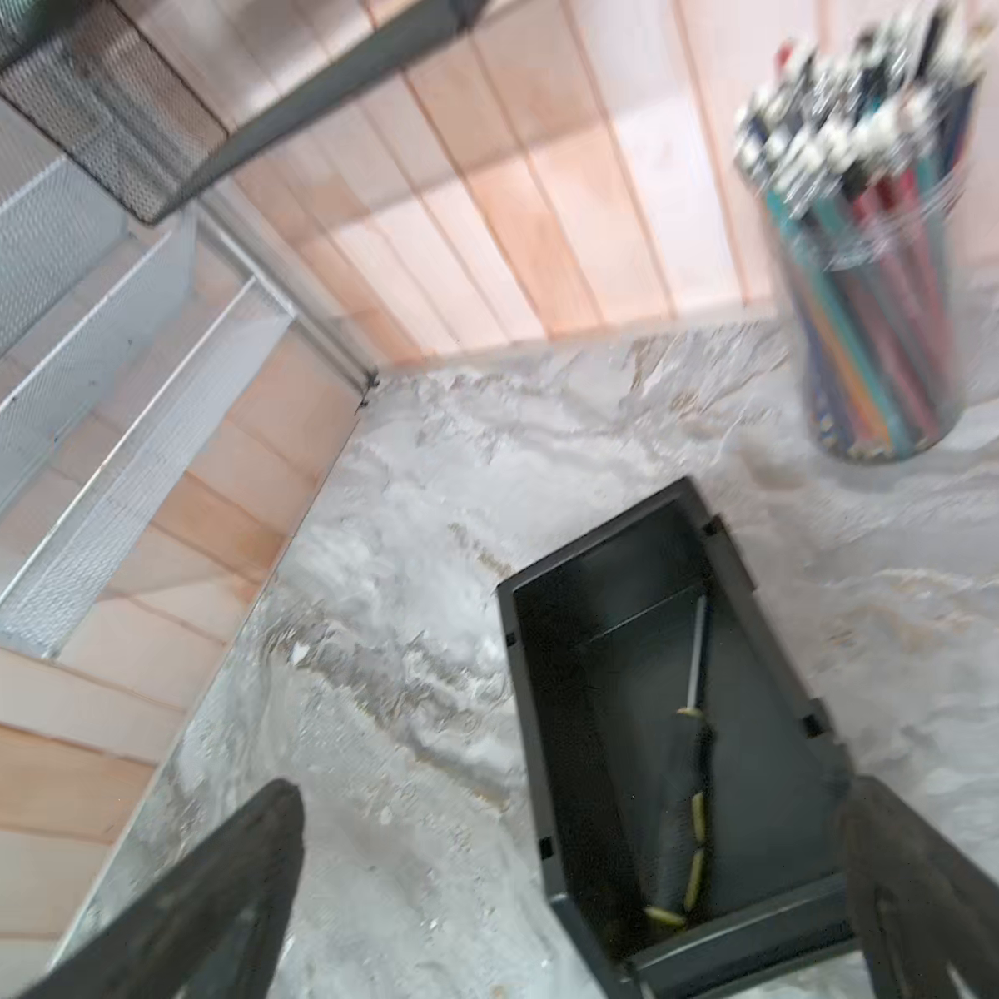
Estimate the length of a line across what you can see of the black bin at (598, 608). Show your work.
Physical span ≈ 11.8 cm
Edge pixels: (535, 822), (807, 694)
Span in pixels = sqrt((807 - 535)^2 + (822 - 694)^2) = 301 px
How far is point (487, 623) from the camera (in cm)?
39.7
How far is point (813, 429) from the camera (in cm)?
33.9
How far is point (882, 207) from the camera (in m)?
0.21
